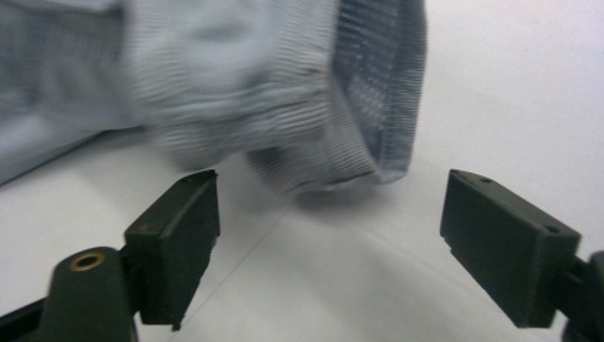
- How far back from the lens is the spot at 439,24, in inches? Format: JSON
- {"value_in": 9.0}
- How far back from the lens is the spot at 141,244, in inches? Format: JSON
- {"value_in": 2.5}
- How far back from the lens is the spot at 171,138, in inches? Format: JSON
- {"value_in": 3.7}
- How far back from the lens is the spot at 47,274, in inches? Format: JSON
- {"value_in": 5.5}
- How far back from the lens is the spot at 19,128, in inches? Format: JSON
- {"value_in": 6.5}
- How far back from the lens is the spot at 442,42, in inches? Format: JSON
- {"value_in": 8.5}
